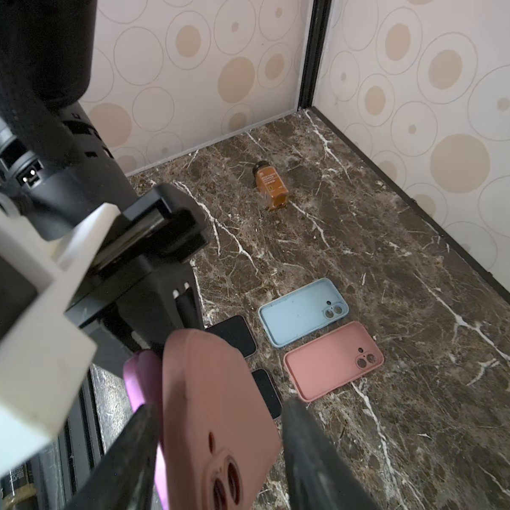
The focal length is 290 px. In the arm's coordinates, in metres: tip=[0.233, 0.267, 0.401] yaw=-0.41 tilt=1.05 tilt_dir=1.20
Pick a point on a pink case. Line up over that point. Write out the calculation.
Pink case: pixel (230, 463)
Going straight down, the gripper lands at: (235, 444)
Gap right in the image ≈ 0.004 m
Gap up in the image ≈ -0.012 m
Image right, in the arm's axes = (cos(yaw), sin(yaw)) = (cos(-0.41), sin(-0.41)) = (0.917, -0.399)
Image up, in the arm's axes = (-sin(yaw), cos(yaw)) = (0.399, 0.917)
Move = gap right × image right + gap up × image up = 0.004 × (0.917, -0.399) + (-0.012) × (0.399, 0.917) = (-0.001, -0.013) m
Target = tip + move = (0.233, 0.267) + (-0.001, -0.013) = (0.232, 0.254) m
Length of the move = √((-0.001)² + (-0.013)²) = 0.013 m
Lined up before moving (within 0.02 m)? 0.013 < 0.02, so yes
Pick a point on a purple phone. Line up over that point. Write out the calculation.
Purple phone: pixel (142, 367)
Going straight down, the gripper lands at: (235, 444)
Gap right in the image ≈ -0.033 m
Gap up in the image ≈ 0.019 m
Image right, in the arm's axes = (cos(yaw), sin(yaw)) = (cos(-0.41), sin(-0.41)) = (0.917, -0.399)
Image up, in the arm's axes = (-sin(yaw), cos(yaw)) = (0.399, 0.917)
Move = gap right × image right + gap up × image up = -0.033 × (0.917, -0.399) + 0.019 × (0.399, 0.917) = (-0.023, 0.031) m
Target = tip + move = (0.233, 0.267) + (-0.023, 0.031) = (0.210, 0.298) m
Length of the move = √((-0.023)² + 0.031²) = 0.039 m
Lined up before moving (within 0.02 m)? 0.039 ≥ 0.02, so no
